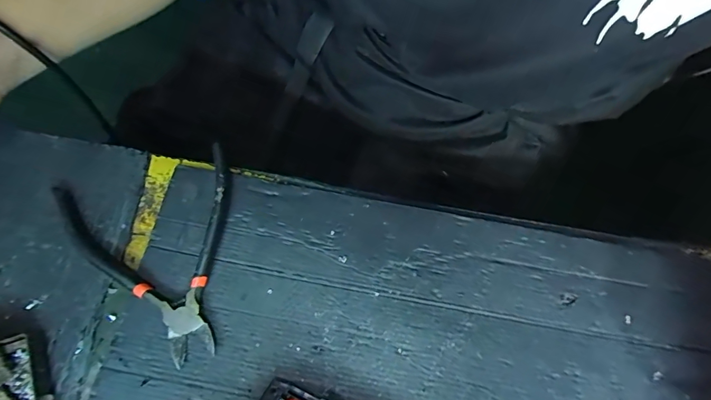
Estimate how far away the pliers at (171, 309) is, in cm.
29.1
